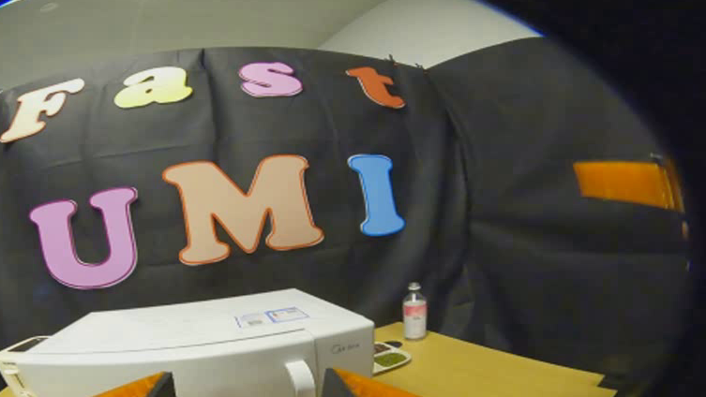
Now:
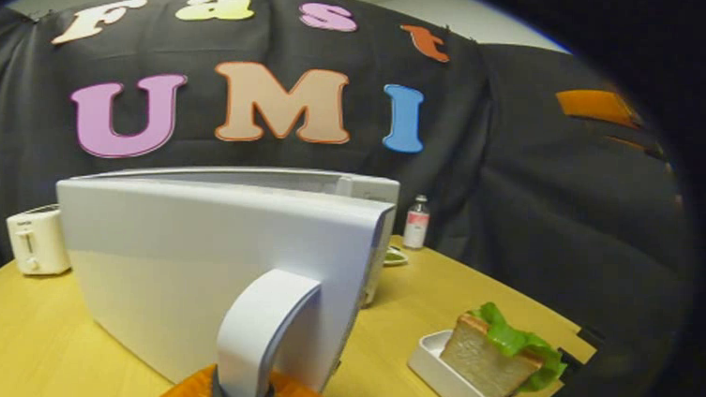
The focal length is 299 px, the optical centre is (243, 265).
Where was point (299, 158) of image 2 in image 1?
[275, 270]
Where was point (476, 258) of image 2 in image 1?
[485, 320]
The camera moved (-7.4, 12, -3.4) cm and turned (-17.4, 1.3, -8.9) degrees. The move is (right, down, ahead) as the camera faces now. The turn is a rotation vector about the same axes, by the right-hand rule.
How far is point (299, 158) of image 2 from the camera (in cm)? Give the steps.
In image 1: (275, 270)
Lens distortion: too large to triangulate
Estimated depth: about 73.7 cm
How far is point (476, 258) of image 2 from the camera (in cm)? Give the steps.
In image 1: (485, 320)
Lens distortion: too large to triangulate
Estimated depth: about 82.3 cm
